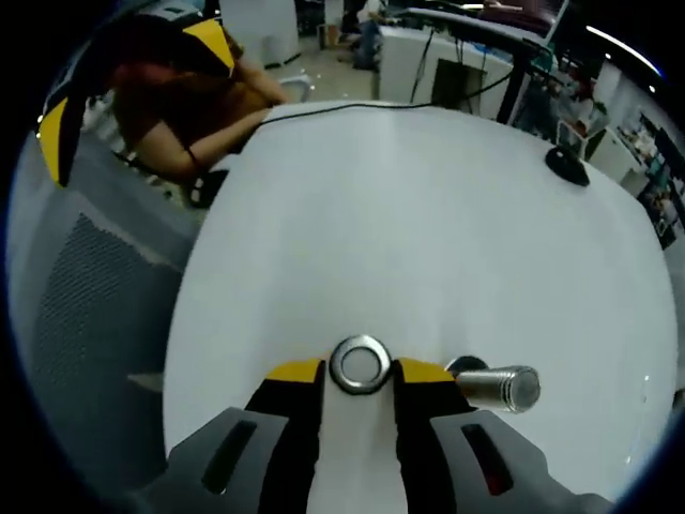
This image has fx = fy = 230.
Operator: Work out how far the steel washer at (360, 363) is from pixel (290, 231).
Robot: 11 cm or so.
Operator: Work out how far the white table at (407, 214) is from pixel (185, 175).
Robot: 46 cm or so.
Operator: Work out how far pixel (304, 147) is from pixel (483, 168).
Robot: 19 cm or so.
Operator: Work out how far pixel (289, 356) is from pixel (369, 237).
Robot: 10 cm or so.
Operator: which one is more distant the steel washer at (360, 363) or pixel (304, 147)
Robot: The farther one is pixel (304, 147).
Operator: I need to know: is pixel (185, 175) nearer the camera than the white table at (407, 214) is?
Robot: No
